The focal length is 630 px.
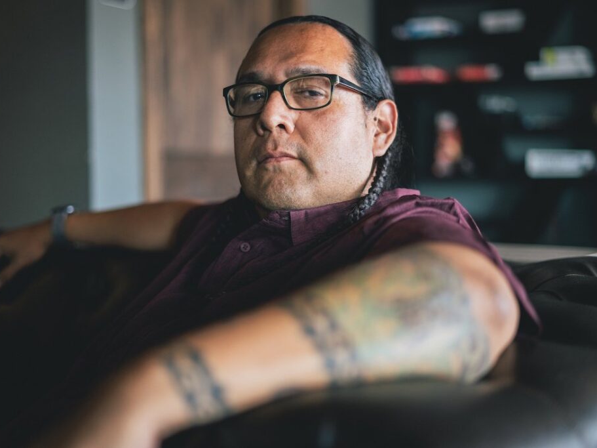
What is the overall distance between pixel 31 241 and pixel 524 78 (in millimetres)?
3895

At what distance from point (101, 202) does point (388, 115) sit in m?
2.30

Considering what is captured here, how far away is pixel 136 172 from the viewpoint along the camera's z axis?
344 centimetres

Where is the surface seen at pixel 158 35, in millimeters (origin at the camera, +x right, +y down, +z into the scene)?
(-775, -1048, 3466)

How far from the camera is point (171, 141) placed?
3600 mm

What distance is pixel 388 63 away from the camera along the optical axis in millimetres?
4939

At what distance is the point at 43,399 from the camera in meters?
1.15

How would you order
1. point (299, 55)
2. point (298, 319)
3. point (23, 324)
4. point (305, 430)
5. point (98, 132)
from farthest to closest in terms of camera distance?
point (98, 132) > point (23, 324) > point (299, 55) > point (298, 319) > point (305, 430)

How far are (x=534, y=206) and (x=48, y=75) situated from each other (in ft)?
11.3

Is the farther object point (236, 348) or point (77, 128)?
point (77, 128)

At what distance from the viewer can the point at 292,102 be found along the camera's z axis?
1.17m

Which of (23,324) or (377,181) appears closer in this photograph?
(377,181)

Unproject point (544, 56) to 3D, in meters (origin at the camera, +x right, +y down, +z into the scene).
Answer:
(1.74, -1.19, 4.49)

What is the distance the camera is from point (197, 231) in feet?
4.40

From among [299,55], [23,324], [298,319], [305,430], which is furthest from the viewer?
[23,324]

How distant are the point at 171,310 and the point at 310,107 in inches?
18.0

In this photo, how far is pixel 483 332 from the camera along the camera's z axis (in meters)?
0.68

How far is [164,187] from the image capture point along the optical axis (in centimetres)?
359

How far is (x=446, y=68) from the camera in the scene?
197 inches

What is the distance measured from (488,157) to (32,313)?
3.87 meters

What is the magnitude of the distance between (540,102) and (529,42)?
0.46m

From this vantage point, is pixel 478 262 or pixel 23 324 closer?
pixel 478 262

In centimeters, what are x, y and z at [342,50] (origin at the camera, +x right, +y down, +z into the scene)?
(8, -33, 121)
